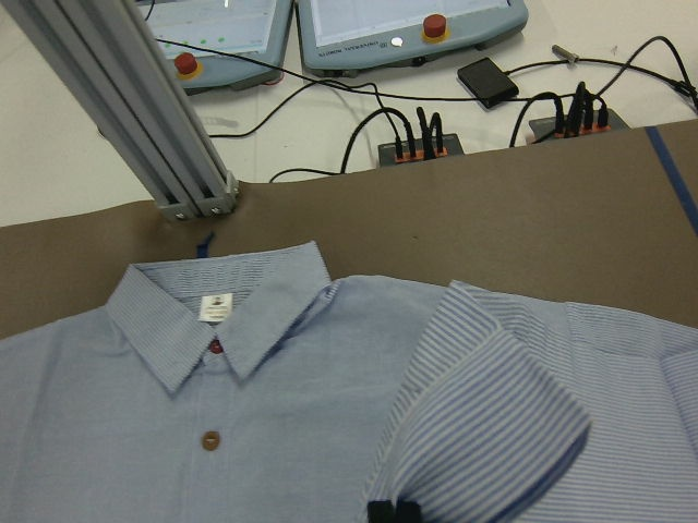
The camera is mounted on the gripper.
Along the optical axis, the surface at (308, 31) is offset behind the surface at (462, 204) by 11 in.
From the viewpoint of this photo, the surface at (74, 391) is 15 in away.
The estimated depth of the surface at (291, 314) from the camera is 15 in.
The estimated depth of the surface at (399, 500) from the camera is 6 in.
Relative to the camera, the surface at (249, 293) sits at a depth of 16 in.
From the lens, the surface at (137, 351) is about 16 in away.
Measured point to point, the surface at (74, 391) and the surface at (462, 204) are 14 in apart.
